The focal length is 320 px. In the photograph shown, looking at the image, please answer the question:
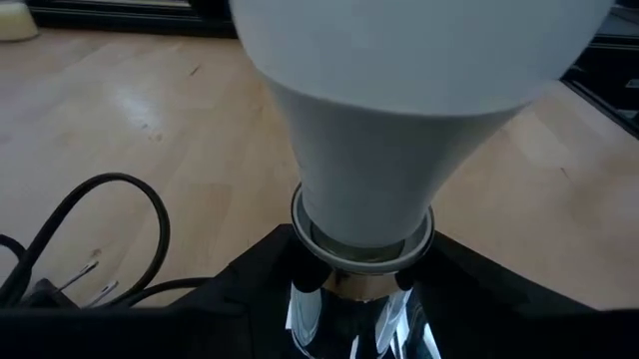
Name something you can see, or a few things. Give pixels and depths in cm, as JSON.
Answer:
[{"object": "socket collar", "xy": [367, 266], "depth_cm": 7.8}]

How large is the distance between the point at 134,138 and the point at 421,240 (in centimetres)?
23.4

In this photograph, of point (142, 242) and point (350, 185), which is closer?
point (350, 185)

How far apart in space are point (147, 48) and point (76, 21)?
123 millimetres

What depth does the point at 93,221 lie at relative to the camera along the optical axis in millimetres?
177

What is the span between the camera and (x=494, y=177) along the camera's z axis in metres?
0.225

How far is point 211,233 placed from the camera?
6.87 inches

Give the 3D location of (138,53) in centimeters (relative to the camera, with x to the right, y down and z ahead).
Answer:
(-21.1, -14.8, 36.8)

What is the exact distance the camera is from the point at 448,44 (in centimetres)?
3.9

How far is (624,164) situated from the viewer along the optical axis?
0.248 m

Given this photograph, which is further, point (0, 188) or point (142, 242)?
point (0, 188)

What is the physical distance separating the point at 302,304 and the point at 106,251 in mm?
119

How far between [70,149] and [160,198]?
96mm

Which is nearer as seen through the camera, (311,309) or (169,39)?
(311,309)

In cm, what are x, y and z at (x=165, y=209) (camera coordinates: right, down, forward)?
(-9.0, 1.6, 18.4)

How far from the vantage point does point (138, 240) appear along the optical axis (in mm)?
168

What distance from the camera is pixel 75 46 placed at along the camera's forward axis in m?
0.374

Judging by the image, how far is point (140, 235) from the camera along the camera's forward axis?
17.1 cm
